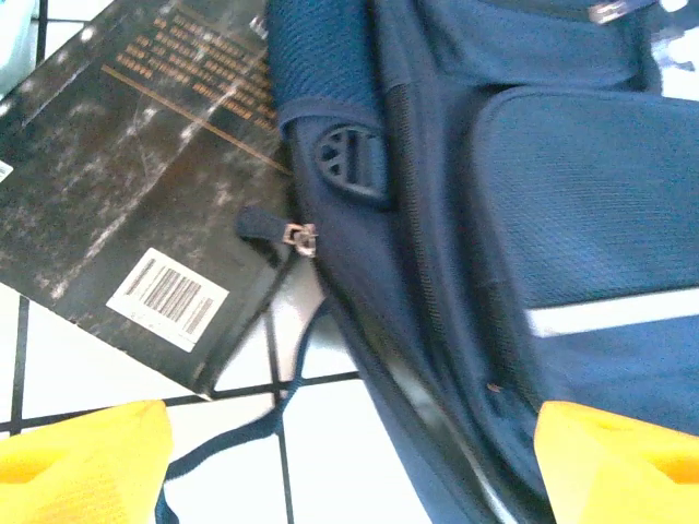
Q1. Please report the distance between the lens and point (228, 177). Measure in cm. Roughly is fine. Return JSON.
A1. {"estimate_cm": 19}

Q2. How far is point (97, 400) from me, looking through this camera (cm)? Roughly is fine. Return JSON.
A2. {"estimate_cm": 17}

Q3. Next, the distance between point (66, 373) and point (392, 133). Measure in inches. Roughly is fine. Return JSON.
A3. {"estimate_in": 6}

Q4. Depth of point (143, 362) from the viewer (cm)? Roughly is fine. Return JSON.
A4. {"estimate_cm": 17}

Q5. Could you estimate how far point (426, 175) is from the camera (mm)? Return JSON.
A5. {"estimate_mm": 163}

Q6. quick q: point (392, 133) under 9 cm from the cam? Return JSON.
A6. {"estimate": false}

